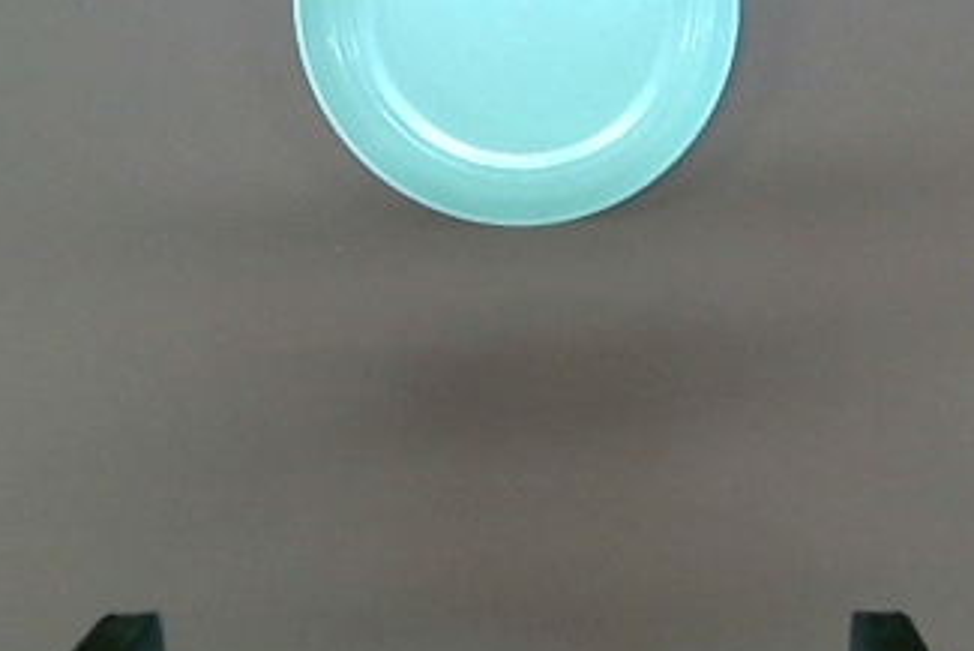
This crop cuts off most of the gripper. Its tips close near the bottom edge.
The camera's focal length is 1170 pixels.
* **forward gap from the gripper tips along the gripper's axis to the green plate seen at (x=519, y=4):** 0.378 meters.
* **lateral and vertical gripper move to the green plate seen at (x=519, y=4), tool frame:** 0.020 meters left / 0.118 meters up.
